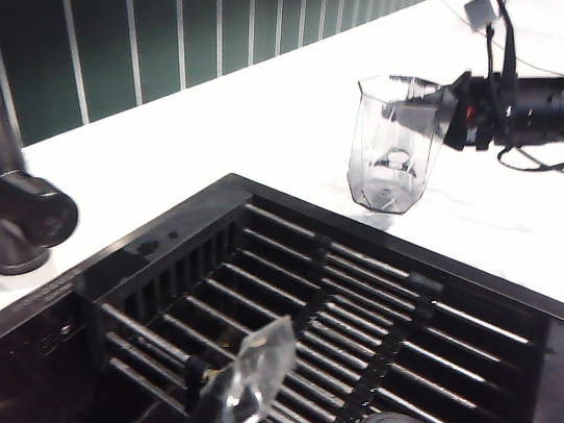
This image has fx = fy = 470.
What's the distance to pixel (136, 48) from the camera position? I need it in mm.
526 mm
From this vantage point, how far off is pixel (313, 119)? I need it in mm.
728 mm
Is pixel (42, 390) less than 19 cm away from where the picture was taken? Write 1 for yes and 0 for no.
0
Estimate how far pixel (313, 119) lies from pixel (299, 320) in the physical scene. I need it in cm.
36.7 cm
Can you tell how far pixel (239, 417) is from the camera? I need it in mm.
82 mm
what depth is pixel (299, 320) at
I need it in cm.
46.0 cm
